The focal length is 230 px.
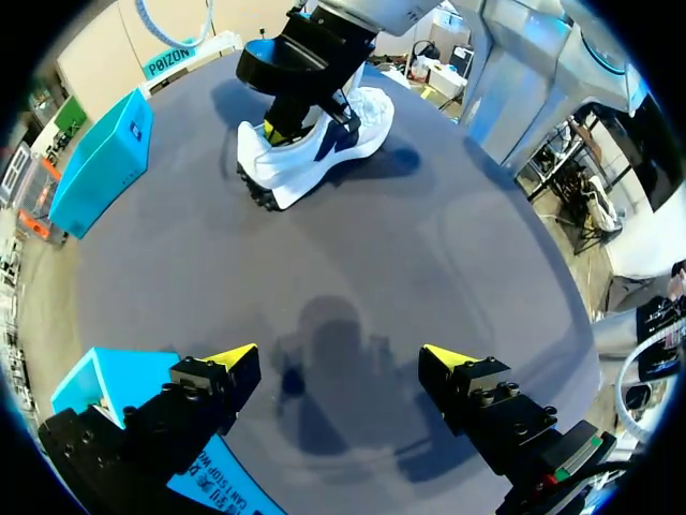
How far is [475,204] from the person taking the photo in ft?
1.022

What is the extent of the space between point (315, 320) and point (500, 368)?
213 millimetres

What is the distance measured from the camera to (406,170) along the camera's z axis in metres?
0.327

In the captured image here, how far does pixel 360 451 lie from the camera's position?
0.657ft

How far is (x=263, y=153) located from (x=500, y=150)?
30.55 inches

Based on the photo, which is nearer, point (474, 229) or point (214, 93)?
point (474, 229)

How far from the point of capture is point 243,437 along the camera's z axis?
19.9cm

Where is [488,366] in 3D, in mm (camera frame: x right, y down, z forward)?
(53, 38, 63)

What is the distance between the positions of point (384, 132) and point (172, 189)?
387mm

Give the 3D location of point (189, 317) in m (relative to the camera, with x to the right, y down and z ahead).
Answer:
(-0.202, 0.072, 0.247)

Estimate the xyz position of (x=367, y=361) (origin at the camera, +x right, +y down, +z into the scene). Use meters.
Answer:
(0.029, 0.111, 0.238)

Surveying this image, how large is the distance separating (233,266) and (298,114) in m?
0.203

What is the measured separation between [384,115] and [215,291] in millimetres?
358

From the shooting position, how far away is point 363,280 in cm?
26.9

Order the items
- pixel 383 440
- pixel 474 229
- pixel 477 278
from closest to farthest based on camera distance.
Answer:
pixel 383 440 < pixel 477 278 < pixel 474 229

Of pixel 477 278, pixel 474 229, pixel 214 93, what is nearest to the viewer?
pixel 477 278

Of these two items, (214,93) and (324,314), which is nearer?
(324,314)

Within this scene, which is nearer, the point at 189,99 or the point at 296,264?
the point at 296,264

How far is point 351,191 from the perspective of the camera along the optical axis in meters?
0.310

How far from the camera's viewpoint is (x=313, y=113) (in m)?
0.236

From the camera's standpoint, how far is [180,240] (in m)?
0.282

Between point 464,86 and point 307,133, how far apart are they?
234.8 centimetres

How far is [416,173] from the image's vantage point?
32.6 cm
